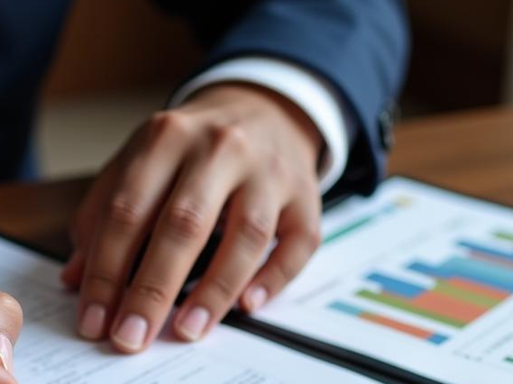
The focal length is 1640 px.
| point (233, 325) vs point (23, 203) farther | point (23, 203) |
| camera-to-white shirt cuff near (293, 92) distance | 63.5 cm |
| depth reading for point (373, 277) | 59.8 cm |
